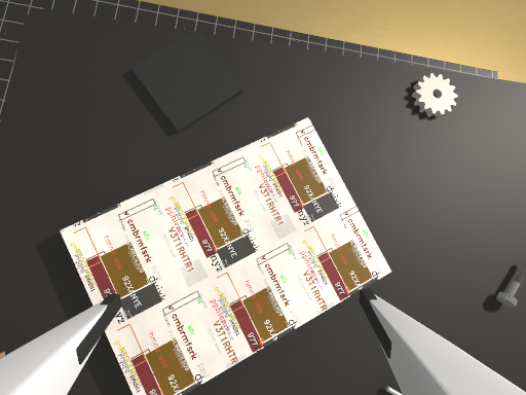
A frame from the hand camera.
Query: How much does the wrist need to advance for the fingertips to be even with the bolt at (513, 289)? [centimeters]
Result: approx. 12.6 centimeters
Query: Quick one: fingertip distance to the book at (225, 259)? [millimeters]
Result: approx. 109 millimeters
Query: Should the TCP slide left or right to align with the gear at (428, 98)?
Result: right
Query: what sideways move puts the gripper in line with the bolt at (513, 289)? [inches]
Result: 9.4 inches right
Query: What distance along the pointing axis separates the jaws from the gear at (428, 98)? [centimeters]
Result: approx. 19.6 centimeters
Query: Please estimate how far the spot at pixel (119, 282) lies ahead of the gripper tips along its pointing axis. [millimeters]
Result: approx. 88 millimeters
